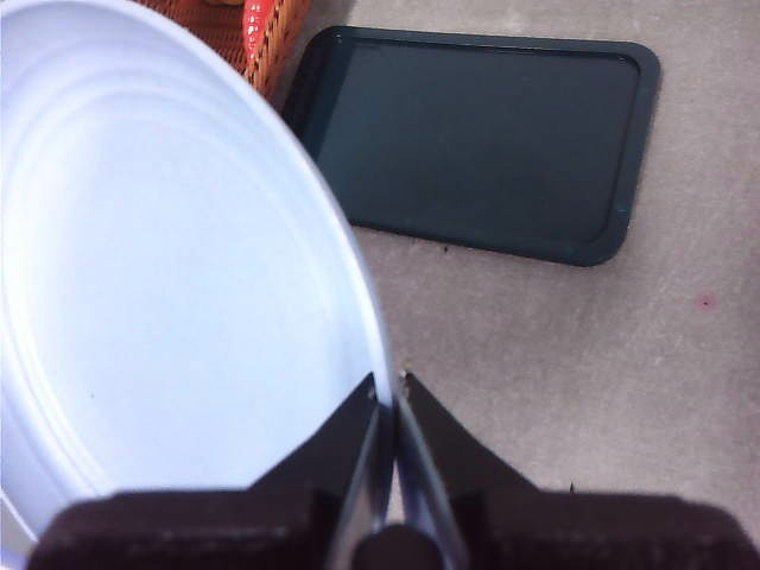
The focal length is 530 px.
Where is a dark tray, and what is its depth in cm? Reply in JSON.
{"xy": [476, 141], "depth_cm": 38.2}
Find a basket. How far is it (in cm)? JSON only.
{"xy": [215, 23], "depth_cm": 47.9}
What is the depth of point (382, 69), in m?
0.42
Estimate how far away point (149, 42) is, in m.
0.14
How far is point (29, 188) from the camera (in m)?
0.18
